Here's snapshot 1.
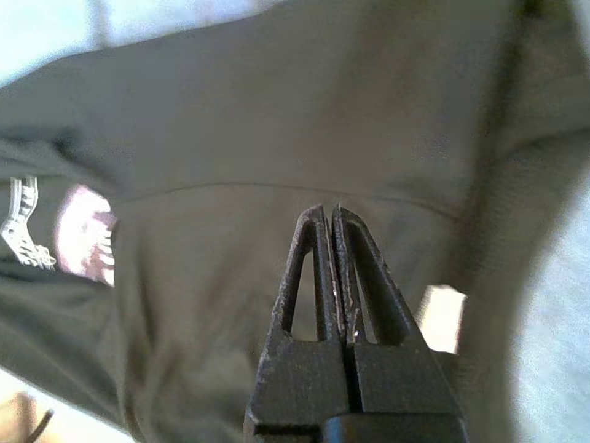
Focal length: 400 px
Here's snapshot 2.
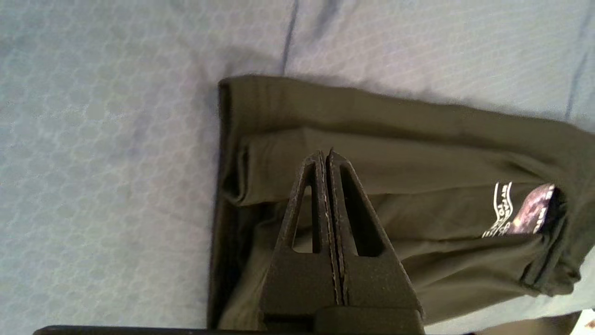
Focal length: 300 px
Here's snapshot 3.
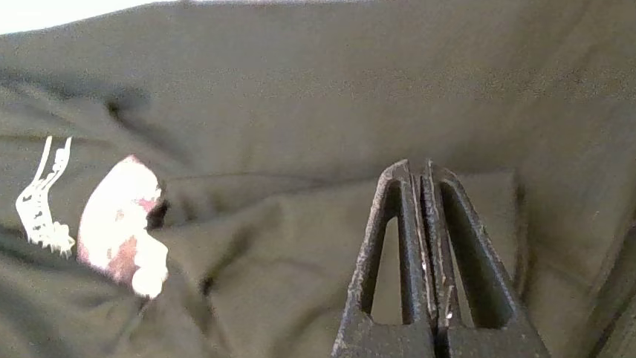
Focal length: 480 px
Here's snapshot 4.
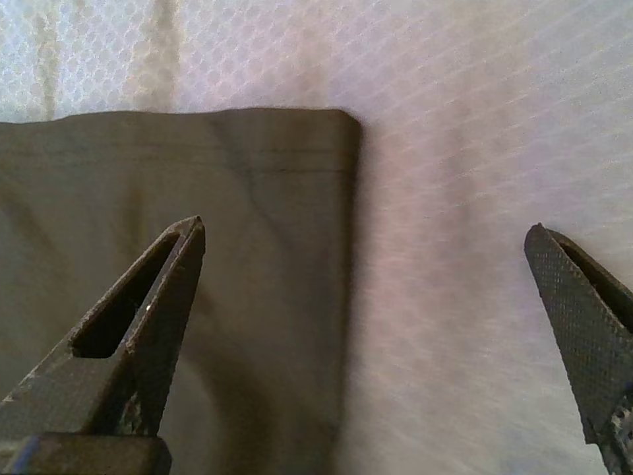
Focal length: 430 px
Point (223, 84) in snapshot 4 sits 161 millimetres from the camera.
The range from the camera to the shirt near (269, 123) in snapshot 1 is 169 millimetres.
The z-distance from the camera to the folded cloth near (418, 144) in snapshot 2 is 230 millimetres.
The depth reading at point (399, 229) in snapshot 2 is 246 millimetres.
